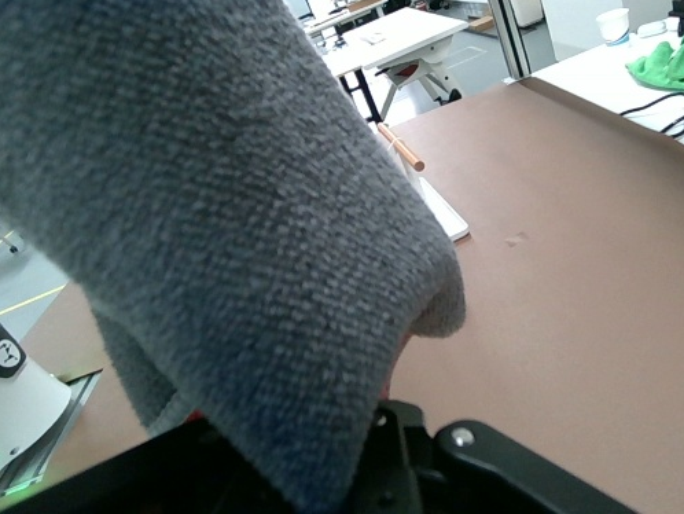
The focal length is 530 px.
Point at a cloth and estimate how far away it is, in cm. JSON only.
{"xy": [183, 157], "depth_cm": 9.0}
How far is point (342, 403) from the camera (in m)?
0.096
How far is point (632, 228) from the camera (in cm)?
61.3
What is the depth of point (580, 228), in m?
0.650
